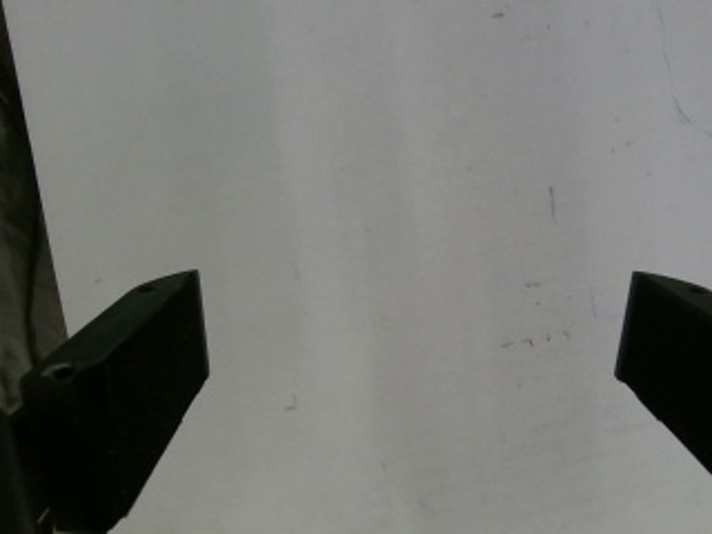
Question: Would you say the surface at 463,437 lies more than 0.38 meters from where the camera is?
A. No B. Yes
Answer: A

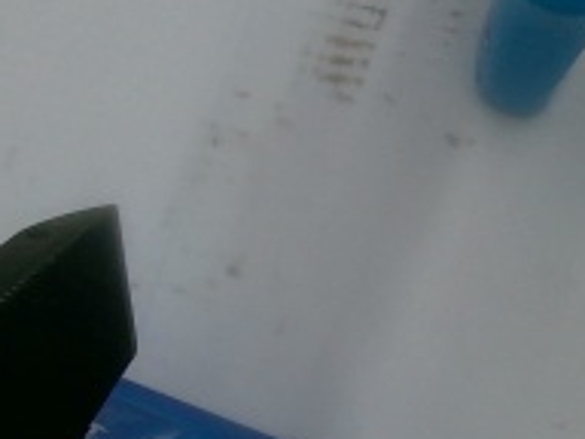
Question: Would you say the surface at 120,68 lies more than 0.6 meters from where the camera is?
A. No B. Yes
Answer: A

